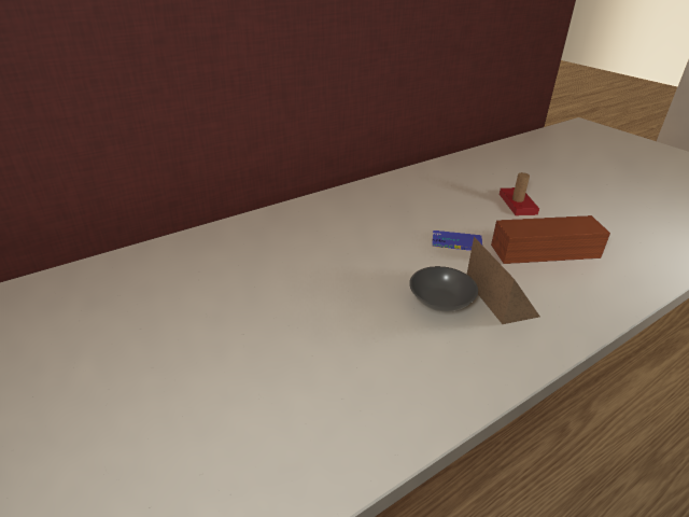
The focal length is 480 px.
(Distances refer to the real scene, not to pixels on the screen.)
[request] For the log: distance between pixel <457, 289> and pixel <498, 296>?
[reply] 7.2 cm
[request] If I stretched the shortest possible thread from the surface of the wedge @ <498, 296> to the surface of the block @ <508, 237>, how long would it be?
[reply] 2.8 cm
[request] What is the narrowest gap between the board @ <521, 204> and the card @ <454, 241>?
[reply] 11.1 cm
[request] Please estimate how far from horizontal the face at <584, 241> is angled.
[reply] 90 deg
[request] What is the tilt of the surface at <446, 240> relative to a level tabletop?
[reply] 0 deg
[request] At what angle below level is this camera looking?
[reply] 34 deg
